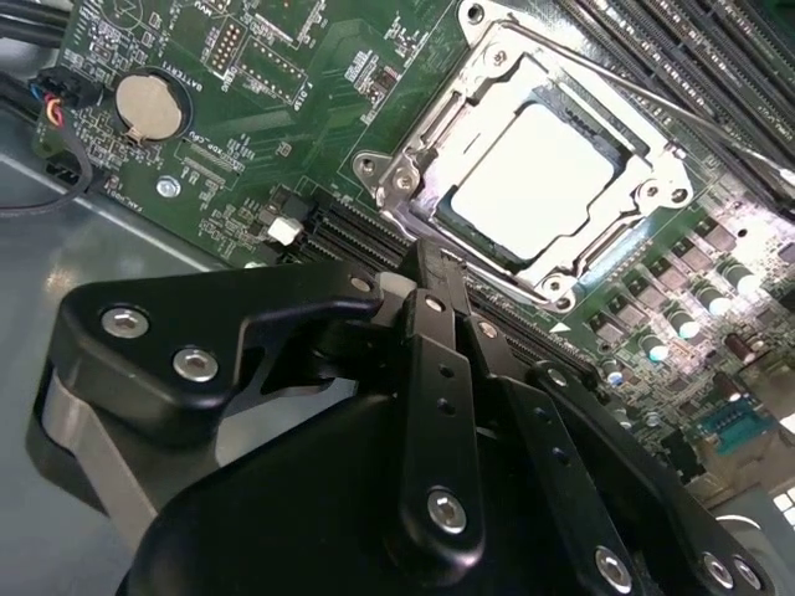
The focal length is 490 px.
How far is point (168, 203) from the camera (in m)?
0.177
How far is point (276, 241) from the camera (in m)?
0.170
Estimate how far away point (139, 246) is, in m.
0.173
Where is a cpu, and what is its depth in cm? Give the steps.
Position in the image: (537, 178)
Endpoints: (491, 240), (580, 134)
Apparent size = √((580 - 491)² + (240 - 134)²) = 138 px
Actual size ≈ 4.5 cm
Distance from the camera = focal length × actual size / apparent size = 490 × 4.5 / 138 = 16.0 cm
